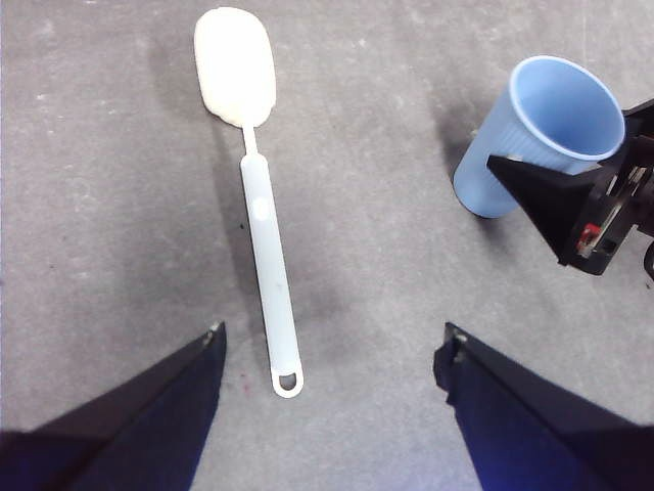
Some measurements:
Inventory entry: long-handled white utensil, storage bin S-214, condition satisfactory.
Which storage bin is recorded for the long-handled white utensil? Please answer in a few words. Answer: Storage bin S-214
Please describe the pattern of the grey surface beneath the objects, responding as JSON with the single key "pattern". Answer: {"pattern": "speckled"}
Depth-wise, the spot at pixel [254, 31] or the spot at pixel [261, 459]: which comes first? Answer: The spot at pixel [261, 459].
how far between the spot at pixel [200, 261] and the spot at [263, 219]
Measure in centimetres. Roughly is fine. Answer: 5 centimetres.
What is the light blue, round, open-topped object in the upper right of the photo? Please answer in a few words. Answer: A cup
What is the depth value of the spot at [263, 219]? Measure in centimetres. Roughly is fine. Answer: 31 centimetres.
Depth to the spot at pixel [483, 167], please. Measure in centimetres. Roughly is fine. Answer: 34 centimetres.
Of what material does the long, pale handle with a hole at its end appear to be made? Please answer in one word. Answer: Plastic
